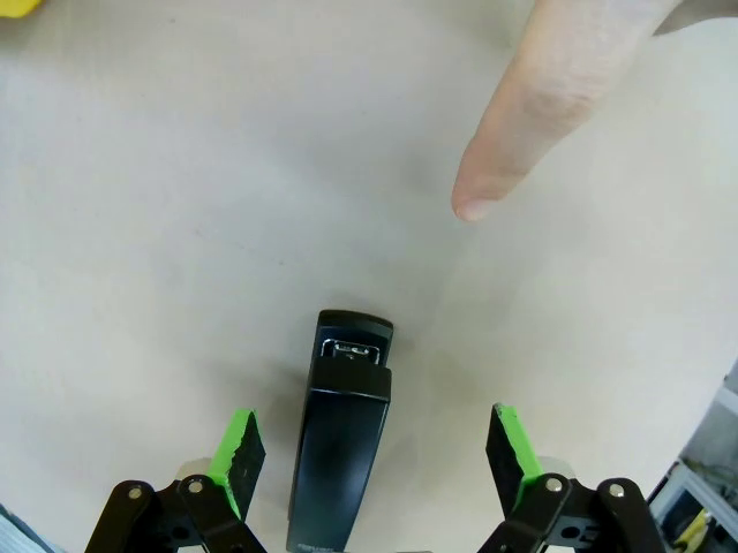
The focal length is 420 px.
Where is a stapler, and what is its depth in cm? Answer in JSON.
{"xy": [340, 444], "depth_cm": 13.8}
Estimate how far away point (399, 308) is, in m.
0.181
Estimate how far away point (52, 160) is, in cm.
16.1
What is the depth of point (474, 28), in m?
0.155
